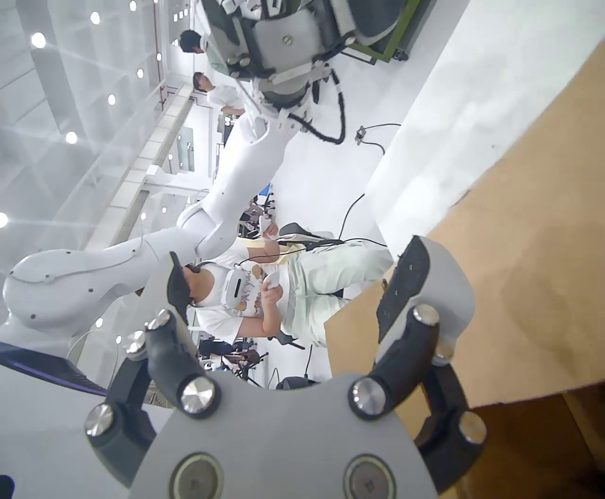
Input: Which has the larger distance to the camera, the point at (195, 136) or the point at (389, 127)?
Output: the point at (195, 136)
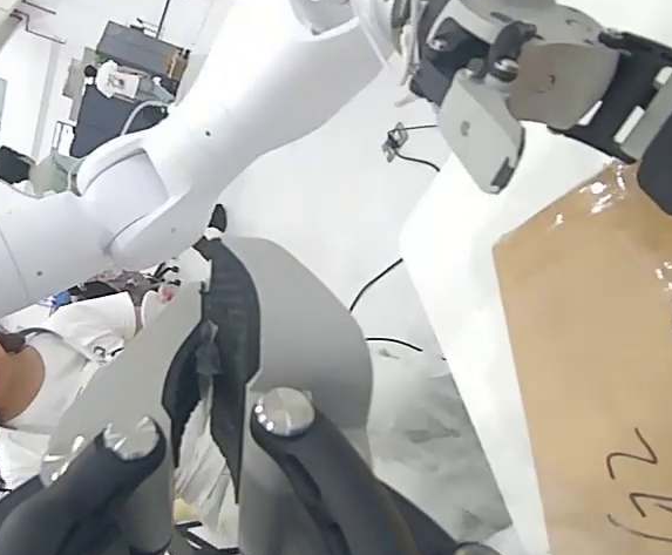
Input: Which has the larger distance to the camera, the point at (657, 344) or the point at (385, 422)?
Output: the point at (385, 422)
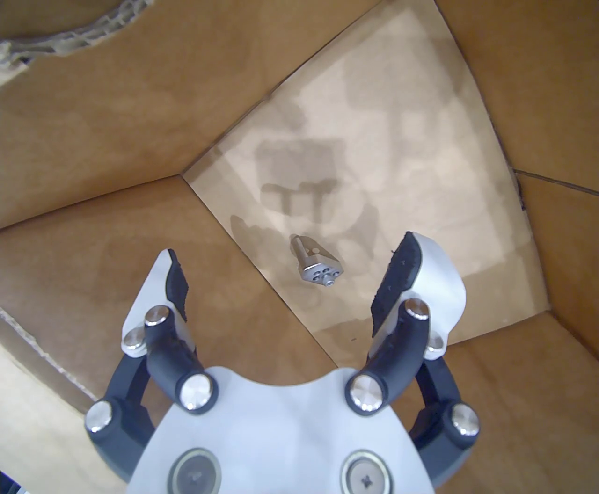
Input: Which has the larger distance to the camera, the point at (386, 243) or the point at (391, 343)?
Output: the point at (386, 243)
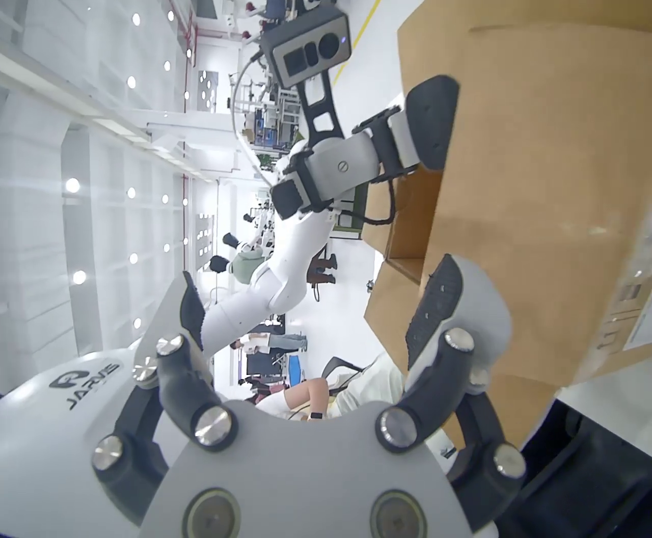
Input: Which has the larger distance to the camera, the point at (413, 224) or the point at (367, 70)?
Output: the point at (367, 70)
